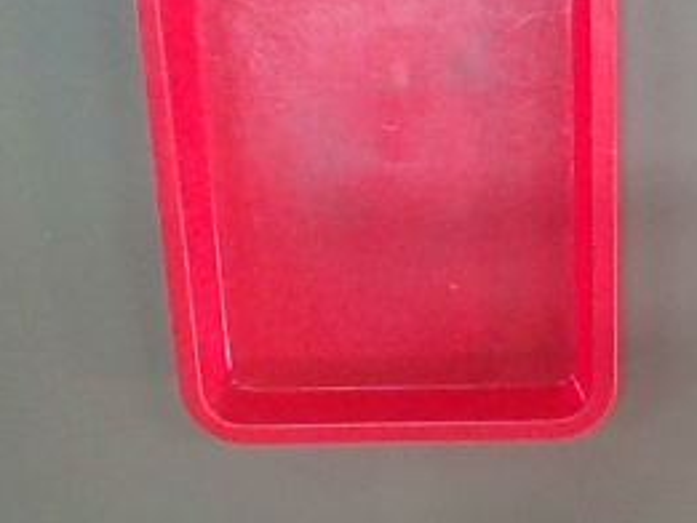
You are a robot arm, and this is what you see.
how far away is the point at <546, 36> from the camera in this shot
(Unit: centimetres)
58.4 cm.
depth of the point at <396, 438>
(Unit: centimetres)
63.6 cm.
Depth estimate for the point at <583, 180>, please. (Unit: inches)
23.2 in.
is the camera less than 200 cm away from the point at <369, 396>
Yes.
